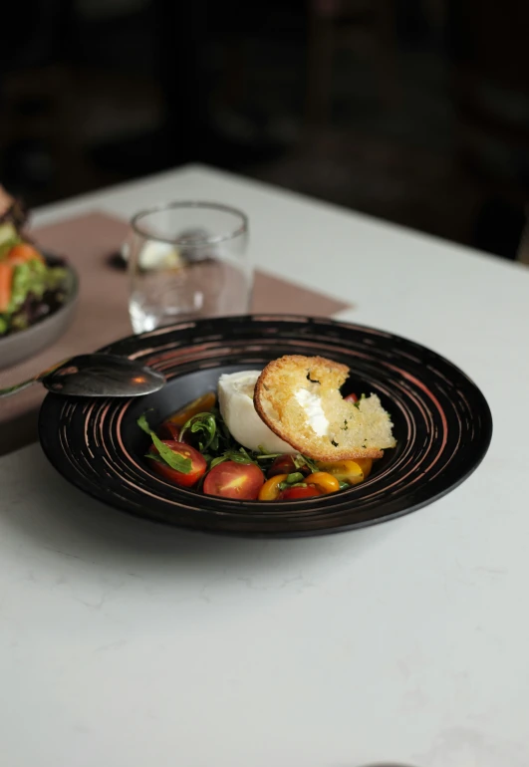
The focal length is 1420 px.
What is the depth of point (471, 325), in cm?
112.7
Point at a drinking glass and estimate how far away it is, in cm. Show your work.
Position in the image: (187, 264)
Opposite edges: (130, 309), (246, 218)
Size in pixels = √((246 - 130)² + (309 - 218)²) = 147 px
True size ≈ 11.2 cm
Distance from the camera = focal length × true size / size in pixels = 1420 × 11.2 / 147 = 108.2 cm
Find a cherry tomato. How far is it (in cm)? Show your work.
Position in the image: (234, 481)
Opposite edges: (204, 481), (263, 480)
Size in pixels = √((263 - 204)² + (481 - 480)²) = 59 px
True size ≈ 3.4 cm
Distance from the camera = focal length × true size / size in pixels = 1420 × 3.4 / 59 = 81.8 cm
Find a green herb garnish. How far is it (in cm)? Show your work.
Position in the image: (165, 449)
Opposite edges: (137, 419), (188, 473)
Size in pixels = √((188 - 137)² + (473 - 419)²) = 74 px
True size ≈ 4.4 cm
Distance from the camera = focal length × true size / size in pixels = 1420 × 4.4 / 74 = 84.4 cm
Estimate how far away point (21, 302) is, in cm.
108.4
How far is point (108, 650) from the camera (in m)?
0.76
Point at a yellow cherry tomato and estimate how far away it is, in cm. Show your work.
Position in the image: (348, 470)
Opposite edges: (318, 467), (370, 470)
Size in pixels = √((370 - 318)² + (470 - 467)²) = 52 px
True size ≈ 3.1 cm
Distance from the camera = focal length × true size / size in pixels = 1420 × 3.1 / 52 = 84.7 cm
